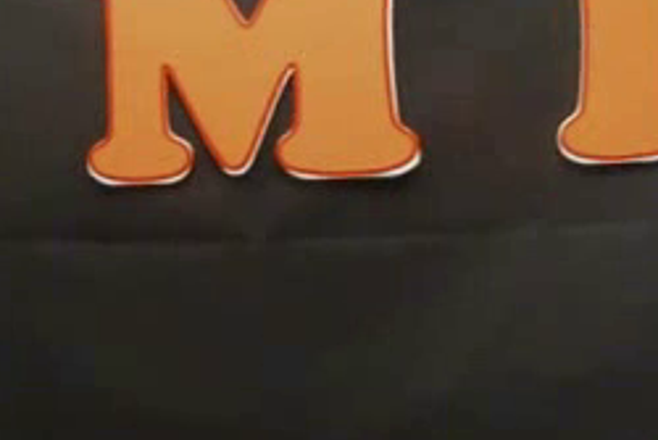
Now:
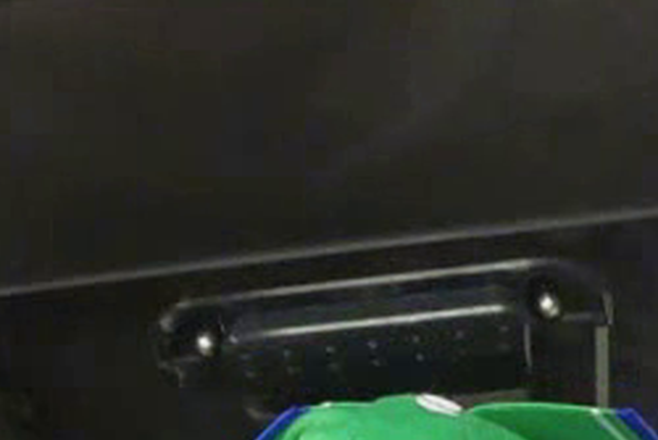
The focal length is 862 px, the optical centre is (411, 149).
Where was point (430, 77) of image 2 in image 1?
[445, 347]
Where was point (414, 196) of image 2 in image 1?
out of view
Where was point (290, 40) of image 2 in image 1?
[330, 307]
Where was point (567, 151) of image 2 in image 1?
[554, 414]
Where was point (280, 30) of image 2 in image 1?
[322, 297]
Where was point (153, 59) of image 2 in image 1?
[205, 309]
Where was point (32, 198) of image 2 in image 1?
[64, 415]
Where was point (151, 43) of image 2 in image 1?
[205, 296]
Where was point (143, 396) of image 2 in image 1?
out of view
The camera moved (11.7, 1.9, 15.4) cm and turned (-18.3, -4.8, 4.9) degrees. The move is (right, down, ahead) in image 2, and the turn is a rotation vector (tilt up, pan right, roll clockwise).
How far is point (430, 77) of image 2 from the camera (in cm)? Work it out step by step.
In image 1: (445, 347)
Lens distortion: too large to triangulate
Depth ≈ 87.8 cm
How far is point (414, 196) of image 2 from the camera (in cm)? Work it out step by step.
In image 1: out of view, so can't triangulate
Depth ≈ 93.5 cm
